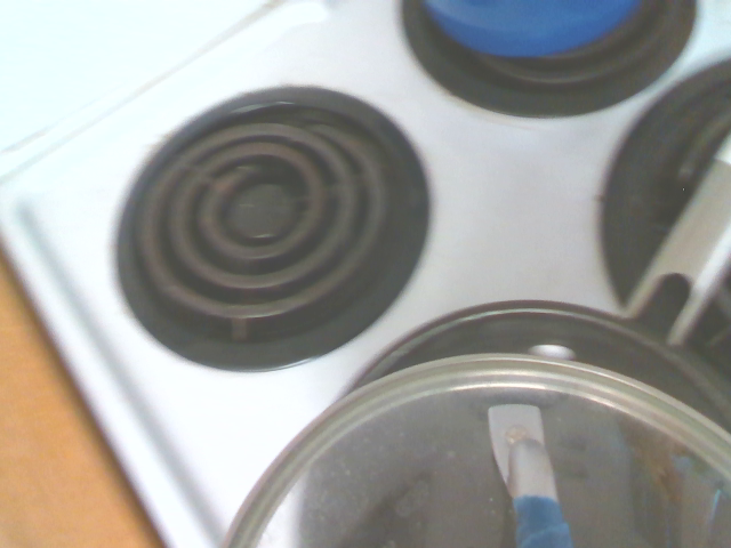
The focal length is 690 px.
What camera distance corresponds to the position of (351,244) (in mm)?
374

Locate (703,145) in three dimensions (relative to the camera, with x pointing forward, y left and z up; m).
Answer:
(0.366, -0.176, 0.064)

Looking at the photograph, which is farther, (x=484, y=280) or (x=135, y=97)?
(x=135, y=97)

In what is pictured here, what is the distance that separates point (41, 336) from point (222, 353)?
0.10 meters

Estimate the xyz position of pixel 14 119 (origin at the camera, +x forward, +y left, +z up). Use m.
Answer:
(0.441, 0.223, 0.094)

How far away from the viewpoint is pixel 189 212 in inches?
15.33

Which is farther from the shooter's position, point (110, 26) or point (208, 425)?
point (110, 26)

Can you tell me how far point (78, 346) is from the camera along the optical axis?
0.37m

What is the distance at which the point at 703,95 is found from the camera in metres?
0.38

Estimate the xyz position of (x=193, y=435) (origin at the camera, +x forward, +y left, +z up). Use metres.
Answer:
(0.347, 0.086, -0.084)

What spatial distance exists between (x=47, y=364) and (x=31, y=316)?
0.03 metres

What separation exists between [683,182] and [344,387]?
0.21 metres

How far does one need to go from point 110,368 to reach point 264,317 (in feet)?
0.28

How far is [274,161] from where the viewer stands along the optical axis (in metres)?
0.40

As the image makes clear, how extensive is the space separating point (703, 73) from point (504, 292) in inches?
6.68

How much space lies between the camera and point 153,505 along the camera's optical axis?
0.33 m

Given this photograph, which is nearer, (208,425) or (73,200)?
(208,425)

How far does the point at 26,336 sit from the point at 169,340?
78 mm

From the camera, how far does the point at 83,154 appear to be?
43.1cm

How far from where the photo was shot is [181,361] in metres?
0.36

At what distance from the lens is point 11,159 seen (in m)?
0.43
